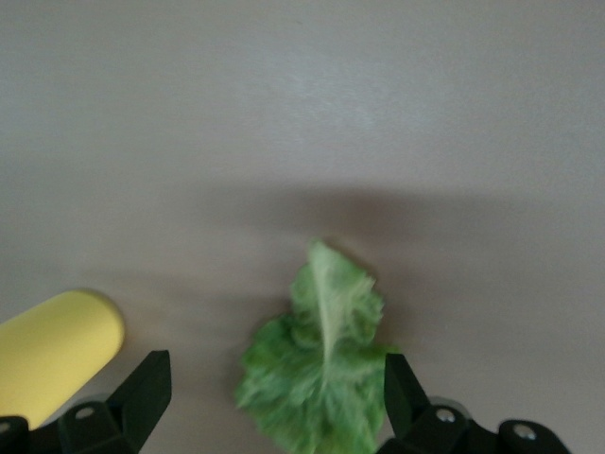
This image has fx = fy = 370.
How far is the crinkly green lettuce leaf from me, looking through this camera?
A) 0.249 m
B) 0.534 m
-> A) 0.249 m
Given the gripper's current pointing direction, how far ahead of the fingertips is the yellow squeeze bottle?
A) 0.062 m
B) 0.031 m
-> A) 0.062 m
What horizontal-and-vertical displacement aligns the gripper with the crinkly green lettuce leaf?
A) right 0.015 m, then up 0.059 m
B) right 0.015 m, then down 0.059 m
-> B) right 0.015 m, then down 0.059 m
